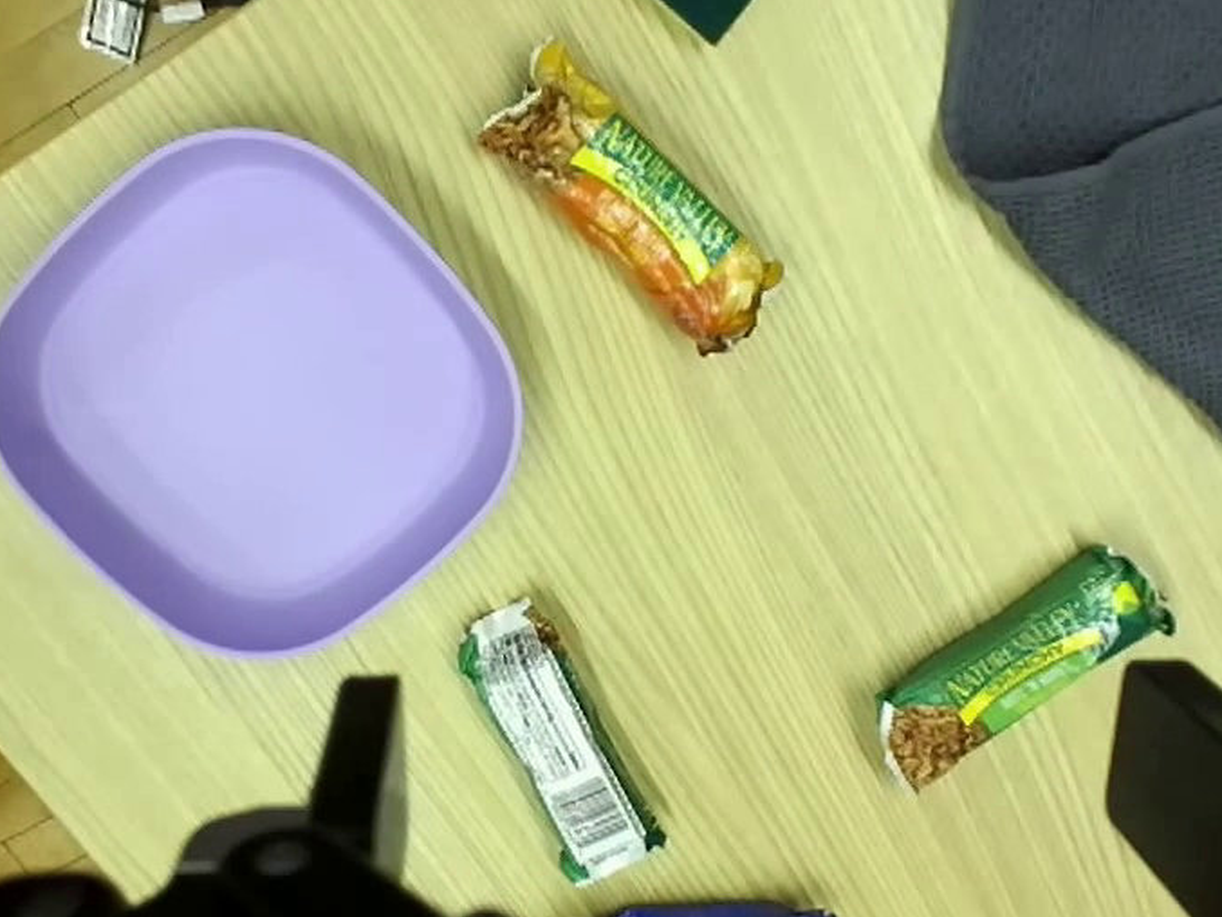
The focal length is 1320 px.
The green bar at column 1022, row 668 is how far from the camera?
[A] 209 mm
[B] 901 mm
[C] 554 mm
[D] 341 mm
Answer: [C]
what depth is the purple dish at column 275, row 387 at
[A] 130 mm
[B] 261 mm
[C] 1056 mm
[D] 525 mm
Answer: [D]
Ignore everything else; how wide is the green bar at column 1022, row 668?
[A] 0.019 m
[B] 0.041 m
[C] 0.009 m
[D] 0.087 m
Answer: [B]
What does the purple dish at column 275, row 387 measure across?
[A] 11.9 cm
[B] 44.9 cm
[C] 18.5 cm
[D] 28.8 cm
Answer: [C]
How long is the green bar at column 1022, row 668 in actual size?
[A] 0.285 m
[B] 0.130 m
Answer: [B]
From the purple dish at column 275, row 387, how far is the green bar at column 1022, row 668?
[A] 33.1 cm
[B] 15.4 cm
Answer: [A]
